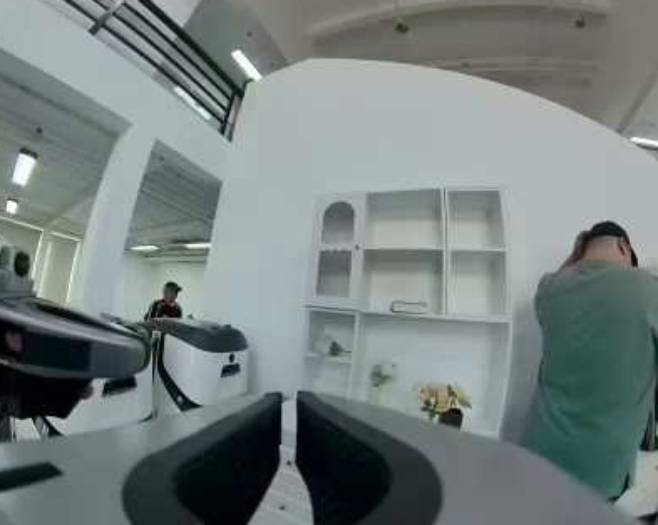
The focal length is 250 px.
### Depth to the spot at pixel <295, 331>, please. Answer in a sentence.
Relative to the camera, the spot at pixel <295, 331> sits at a depth of 164.0 centimetres.

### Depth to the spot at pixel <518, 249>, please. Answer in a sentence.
Relative to the camera, the spot at pixel <518, 249> sits at a depth of 128.1 centimetres.

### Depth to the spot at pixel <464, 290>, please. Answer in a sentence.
Relative to the camera, the spot at pixel <464, 290> sits at a depth of 134.2 centimetres.

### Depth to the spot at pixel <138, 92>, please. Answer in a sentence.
Relative to the camera, the spot at pixel <138, 92> sits at a depth of 138.6 centimetres.

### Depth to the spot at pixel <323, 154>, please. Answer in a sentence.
Relative to the camera, the spot at pixel <323, 154> sits at a depth of 189.0 centimetres.

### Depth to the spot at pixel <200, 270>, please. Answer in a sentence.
Relative to the camera, the spot at pixel <200, 270> sits at a depth of 476.2 centimetres.

